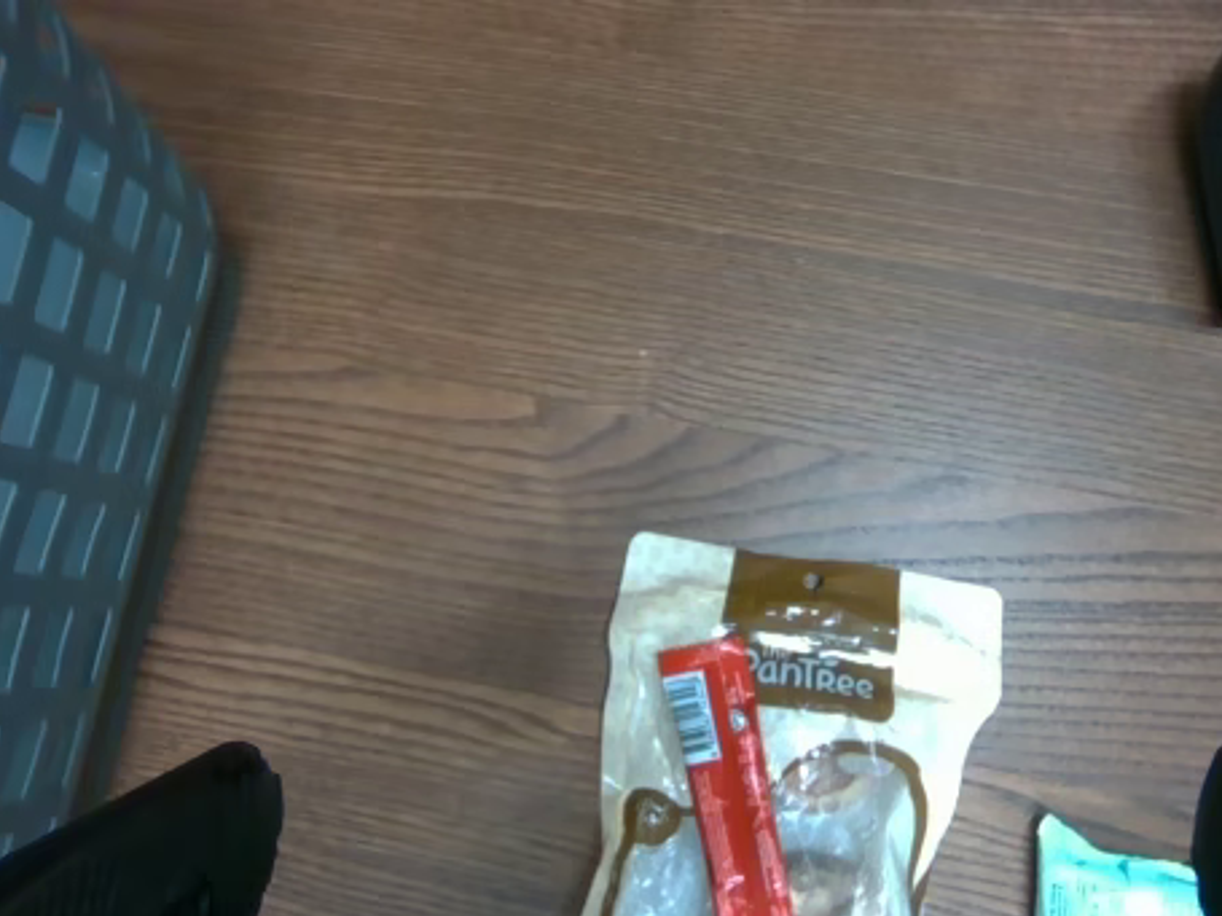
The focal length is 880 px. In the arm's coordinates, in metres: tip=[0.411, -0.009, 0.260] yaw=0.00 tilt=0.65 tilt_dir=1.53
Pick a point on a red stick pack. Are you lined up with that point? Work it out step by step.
Red stick pack: at (707, 672)
Going straight down, the gripper lands at: (703, 700)
Error right in the picture: about 0.001 m
Error up in the picture: about 0.010 m
Picture right, in the arm's axes = (cos(yaw), sin(yaw)) = (cos(0.00), sin(0.00)) = (1.000, 0.000)
Picture up, in the arm's axes = (-sin(yaw), cos(yaw)) = (0.000, 1.000)
Move = error right * picture right + error up * picture up = 0.001 * (1.000, 0.000) + 0.010 * (0.000, 1.000) = (0.001, 0.010) m
New position = tip + move = (0.411, -0.009) + (0.001, 0.010) = (0.412, 0.001) m
Length of the move = sqrt(0.001^2 + 0.010^2) = 0.010 m
Lined up (within 0.02 m)? 0.010 < 0.02, so yes
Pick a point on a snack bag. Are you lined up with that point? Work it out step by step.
Snack bag: at (874, 640)
Going straight down, the gripper lands at: (703, 700)
Error right in the picture: about 0.066 m
Error up in the picture: about 0.023 m
Picture right, in the arm's axes = (cos(yaw), sin(yaw)) = (cos(0.00), sin(0.00)) = (1.000, 0.000)
Picture up, in the arm's axes = (-sin(yaw), cos(yaw)) = (0.000, 1.000)
Move = error right * picture right + error up * picture up = 0.066 * (1.000, 0.000) + 0.023 * (0.000, 1.000) = (0.066, 0.023) m
New position = tip + move = (0.411, -0.009) + (0.066, 0.023) = (0.477, 0.014) m
Length of the move = sqrt(0.066^2 + 0.023^2) = 0.070 m
Lined up (within 0.02 m)? 0.070 >= 0.02, so no
